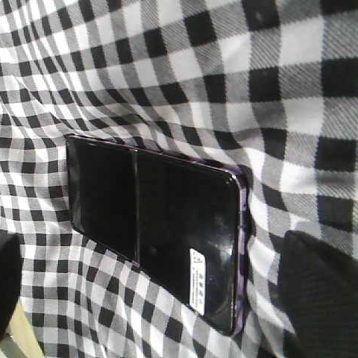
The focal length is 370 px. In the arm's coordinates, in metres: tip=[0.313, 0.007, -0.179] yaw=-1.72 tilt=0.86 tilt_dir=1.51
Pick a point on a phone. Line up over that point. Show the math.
Phone: pixel (152, 231)
Going straight down, the gripper lands at: (246, 211)
Error right in the picture ≈ -0.055 m
Error up in the picture ≈ -0.039 m
Picture right, in the arm's axes = (cos(yaw), sin(yaw)) = (cos(-1.72), sin(-1.72)) = (-0.149, -0.989)
Picture up, in the arm's axes = (-sin(yaw), cos(yaw)) = (0.989, -0.149)
Move = error right × picture right + error up × picture up = -0.055 × (-0.149, -0.989) + (-0.039) × (0.989, -0.149) = (-0.030, 0.060) m
New position = tip + move = (0.313, 0.007) + (-0.030, 0.060) = (0.283, 0.067) m
Distance to move = √((-0.030)² + 0.060²) = 0.067 m
Lined up before moving (within 0.02 m)? 0.067 ≥ 0.02, so no
